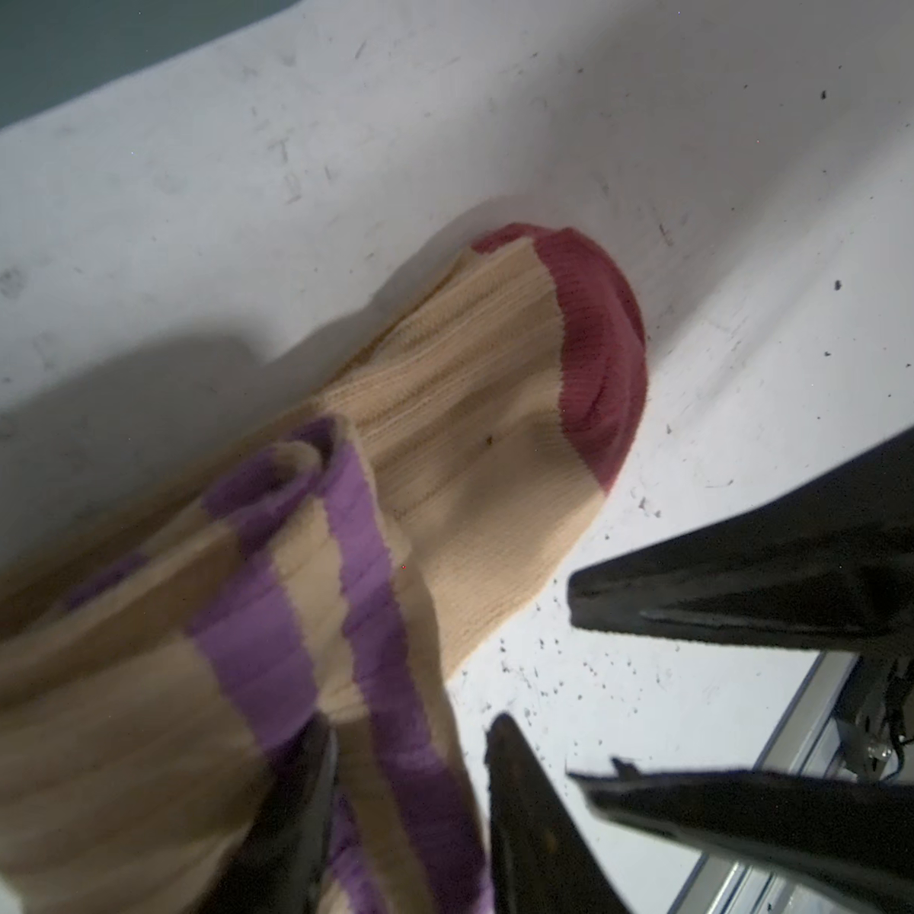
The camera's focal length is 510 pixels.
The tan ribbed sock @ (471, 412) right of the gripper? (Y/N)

Y

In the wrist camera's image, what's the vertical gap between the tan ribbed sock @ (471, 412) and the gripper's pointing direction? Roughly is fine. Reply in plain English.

4 centimeters up in the wrist view.

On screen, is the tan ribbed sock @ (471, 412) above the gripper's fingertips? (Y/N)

Y.

